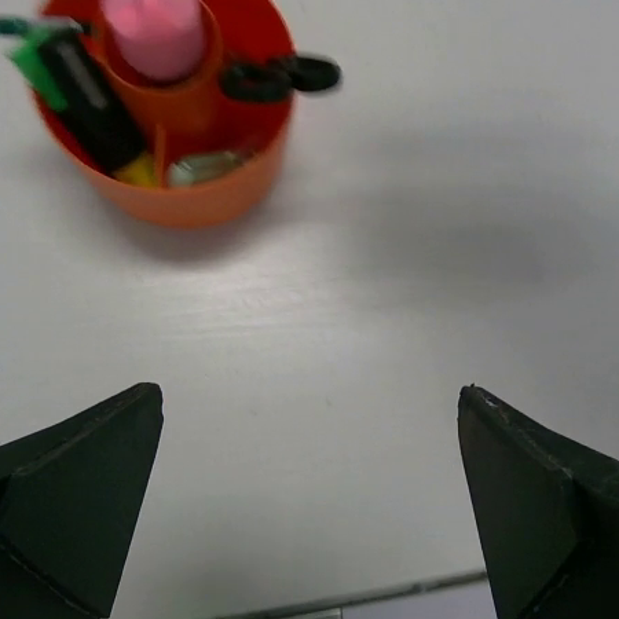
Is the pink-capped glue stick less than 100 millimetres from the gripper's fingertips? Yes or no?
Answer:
No.
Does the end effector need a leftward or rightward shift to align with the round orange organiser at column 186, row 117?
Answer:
Left.
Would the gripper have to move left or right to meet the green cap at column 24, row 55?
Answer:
Left.
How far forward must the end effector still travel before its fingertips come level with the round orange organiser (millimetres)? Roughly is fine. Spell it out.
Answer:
One hundred ninety-seven millimetres.
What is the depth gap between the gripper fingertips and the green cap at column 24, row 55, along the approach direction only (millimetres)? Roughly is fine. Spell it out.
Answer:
Two hundred millimetres.
